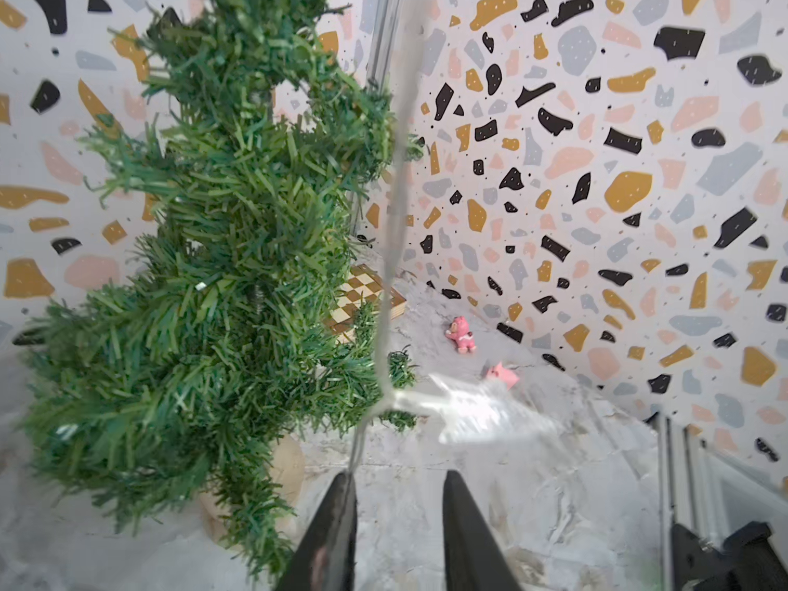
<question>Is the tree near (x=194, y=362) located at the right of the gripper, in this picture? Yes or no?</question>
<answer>No.</answer>
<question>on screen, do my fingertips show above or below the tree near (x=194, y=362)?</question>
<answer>Below.</answer>
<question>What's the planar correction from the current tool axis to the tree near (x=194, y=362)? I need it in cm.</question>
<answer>Left: 10.9 cm, down: 2.6 cm.</answer>
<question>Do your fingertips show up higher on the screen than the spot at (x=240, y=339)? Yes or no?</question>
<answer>No.</answer>
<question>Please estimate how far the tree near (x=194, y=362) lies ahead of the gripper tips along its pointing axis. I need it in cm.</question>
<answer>8.6 cm.</answer>
